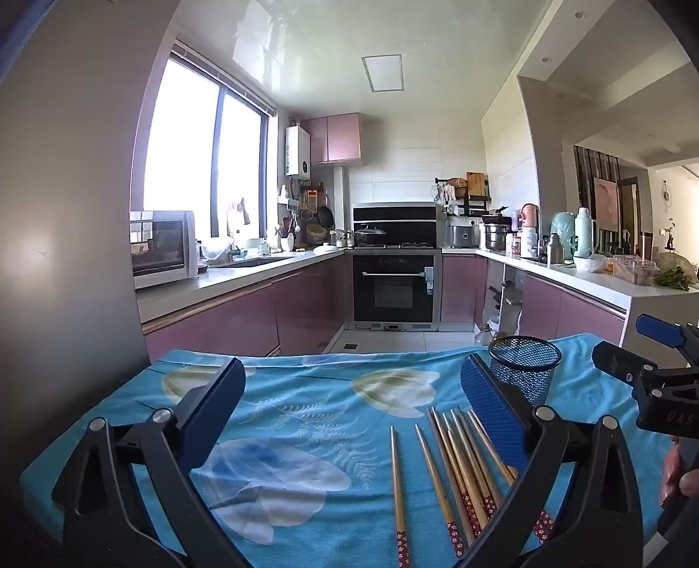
how far away is point [323, 161] from the camera in this shot 269 centimetres
How far is point [448, 371] from where the picture was taken? 40 centimetres
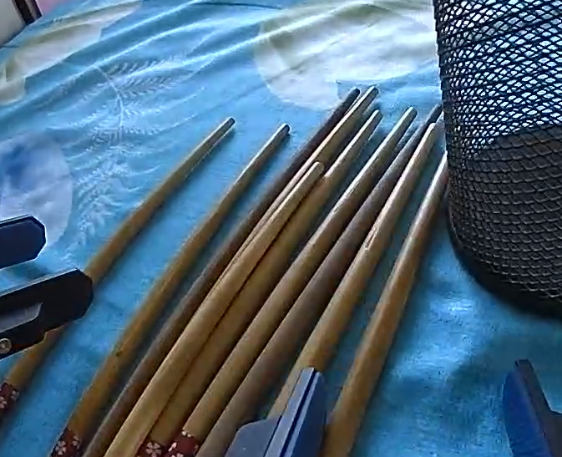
how far away is point [101, 130] from the camera in this shot 27 centimetres
How far is point [358, 455] from where the picture was taken? 12 centimetres
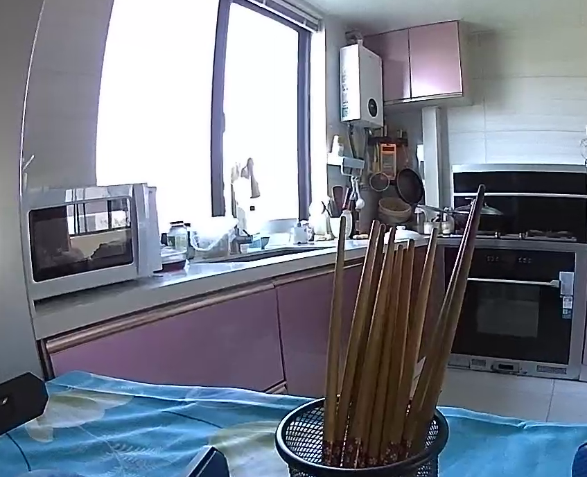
how far away is point [113, 146] from the camera in this shot 155 centimetres
How far is point [383, 164] from where the picture was taken? 290 centimetres
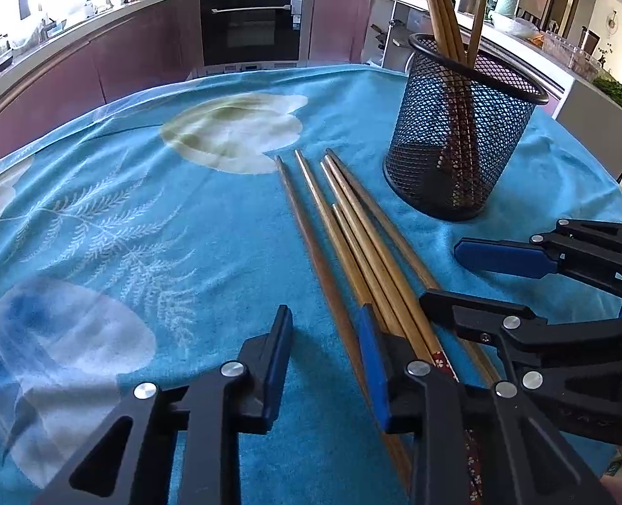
how far away is point [410, 90] from the camera in this shot 14 centimetres
How far is point [309, 323] from where the picture was taken? 13 centimetres
